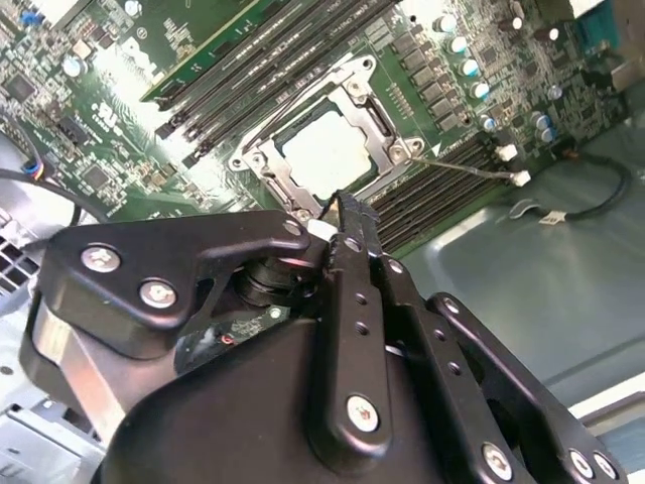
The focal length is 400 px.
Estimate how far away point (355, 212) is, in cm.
15.0
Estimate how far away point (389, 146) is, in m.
0.238
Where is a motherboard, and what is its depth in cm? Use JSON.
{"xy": [162, 108], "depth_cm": 21.3}
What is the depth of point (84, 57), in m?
0.208
